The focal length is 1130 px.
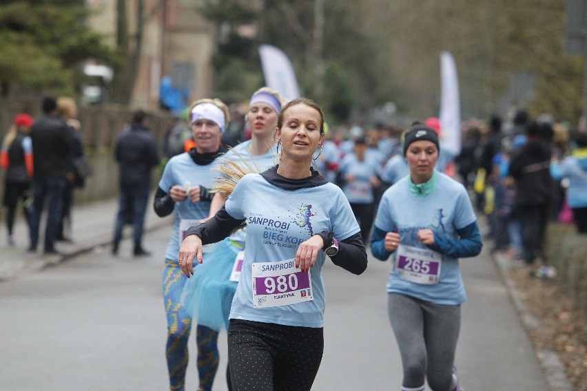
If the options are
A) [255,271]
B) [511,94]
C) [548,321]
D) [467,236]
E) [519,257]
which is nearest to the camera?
[255,271]

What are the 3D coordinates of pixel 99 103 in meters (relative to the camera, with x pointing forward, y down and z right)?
(29.27, -2.39, -5.04)

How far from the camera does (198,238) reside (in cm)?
505

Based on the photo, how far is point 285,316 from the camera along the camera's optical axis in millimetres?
4949

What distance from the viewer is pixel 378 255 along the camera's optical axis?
6.46 metres

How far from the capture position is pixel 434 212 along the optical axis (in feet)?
21.2

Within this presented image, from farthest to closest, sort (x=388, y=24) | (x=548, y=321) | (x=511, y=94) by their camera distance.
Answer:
(x=388, y=24), (x=511, y=94), (x=548, y=321)

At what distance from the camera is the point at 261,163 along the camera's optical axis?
6703 millimetres

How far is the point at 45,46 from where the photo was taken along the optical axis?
78.1ft

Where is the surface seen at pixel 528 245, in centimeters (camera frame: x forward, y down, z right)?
(1474, 65, 307)

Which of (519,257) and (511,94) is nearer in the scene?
(519,257)

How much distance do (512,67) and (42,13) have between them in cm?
2807

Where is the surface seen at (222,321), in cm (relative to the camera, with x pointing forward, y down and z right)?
(632, 71, -40)

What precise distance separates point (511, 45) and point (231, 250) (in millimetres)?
40458

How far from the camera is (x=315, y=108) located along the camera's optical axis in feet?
16.5

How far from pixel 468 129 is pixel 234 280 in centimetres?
2042

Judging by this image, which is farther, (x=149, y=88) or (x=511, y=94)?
(x=149, y=88)

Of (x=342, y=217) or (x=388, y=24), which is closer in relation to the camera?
(x=342, y=217)

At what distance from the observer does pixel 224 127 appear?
7.28 metres

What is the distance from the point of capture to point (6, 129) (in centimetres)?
2019

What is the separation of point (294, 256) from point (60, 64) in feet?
63.3

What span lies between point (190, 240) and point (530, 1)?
38378 mm

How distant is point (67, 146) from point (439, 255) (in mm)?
9639
